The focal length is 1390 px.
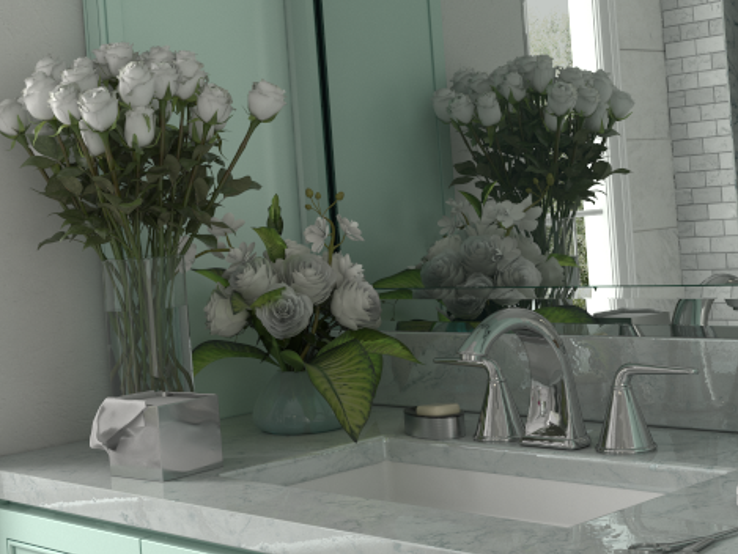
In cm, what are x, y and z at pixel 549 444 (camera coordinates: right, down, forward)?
(25, 23, 201)

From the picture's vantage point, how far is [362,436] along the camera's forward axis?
7.24 feet

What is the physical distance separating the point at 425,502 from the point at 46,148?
79cm

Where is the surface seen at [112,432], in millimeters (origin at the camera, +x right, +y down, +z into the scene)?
(-366, 221, 1977)

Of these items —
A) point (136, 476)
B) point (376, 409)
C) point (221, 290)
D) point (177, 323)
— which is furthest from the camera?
point (376, 409)

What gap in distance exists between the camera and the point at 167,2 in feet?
7.91

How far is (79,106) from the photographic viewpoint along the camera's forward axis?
198cm

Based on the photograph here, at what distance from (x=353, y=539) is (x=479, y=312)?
831mm

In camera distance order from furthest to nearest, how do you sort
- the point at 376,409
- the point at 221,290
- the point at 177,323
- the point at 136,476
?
1. the point at 376,409
2. the point at 221,290
3. the point at 177,323
4. the point at 136,476

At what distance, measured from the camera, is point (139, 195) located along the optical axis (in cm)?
203

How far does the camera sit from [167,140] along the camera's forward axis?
2.10 m

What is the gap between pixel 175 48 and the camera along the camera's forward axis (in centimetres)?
242

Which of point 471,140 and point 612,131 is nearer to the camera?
point 612,131

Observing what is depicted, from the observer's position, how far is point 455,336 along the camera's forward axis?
7.83 ft

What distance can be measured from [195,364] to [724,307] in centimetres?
83

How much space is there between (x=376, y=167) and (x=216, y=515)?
3.04 feet

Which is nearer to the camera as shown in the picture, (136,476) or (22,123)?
(136,476)

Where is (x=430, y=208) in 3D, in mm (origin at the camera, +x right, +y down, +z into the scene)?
(105, -119, 2419)

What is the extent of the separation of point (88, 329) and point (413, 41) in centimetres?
75

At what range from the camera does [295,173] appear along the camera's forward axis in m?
2.62

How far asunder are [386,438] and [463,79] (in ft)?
2.01

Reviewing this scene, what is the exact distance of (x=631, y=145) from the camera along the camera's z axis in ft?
6.98
